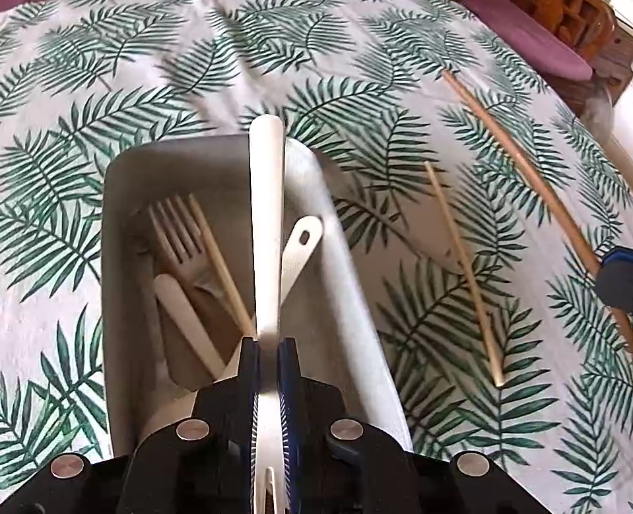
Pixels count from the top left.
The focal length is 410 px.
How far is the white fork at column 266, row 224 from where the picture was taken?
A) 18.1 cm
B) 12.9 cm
B
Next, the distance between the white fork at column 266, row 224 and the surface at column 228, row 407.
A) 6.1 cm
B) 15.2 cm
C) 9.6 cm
A
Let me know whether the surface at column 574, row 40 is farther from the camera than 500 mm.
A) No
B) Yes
B
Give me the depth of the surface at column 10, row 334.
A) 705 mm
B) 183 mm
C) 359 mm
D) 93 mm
B
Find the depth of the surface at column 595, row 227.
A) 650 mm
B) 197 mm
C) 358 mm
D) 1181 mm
C
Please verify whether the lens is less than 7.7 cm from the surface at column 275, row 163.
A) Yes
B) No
B
